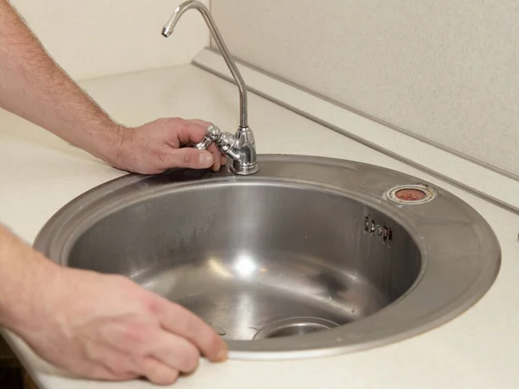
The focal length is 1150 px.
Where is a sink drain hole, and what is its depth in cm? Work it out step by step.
Location: (294, 328)
Edge pixels: (256, 333), (337, 324)
Apparent span = sqrt((337 - 256)^2 + (333 - 324)^2) = 81 px
True span: about 9.4 cm
Depth = focal length * true span / apparent span = 1150 * 9.4 / 81 = 133.5 cm
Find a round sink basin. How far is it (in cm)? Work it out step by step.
Location: (287, 251)
Edge pixels: (41, 231), (498, 269)
Apparent span = sqrt((498 - 41)^2 + (269 - 231)^2) = 459 px
True span: about 53.0 cm
Depth = focal length * true span / apparent span = 1150 * 53.0 / 459 = 132.8 cm
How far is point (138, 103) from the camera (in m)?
1.590
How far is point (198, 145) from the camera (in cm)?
134.5
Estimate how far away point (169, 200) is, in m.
1.348
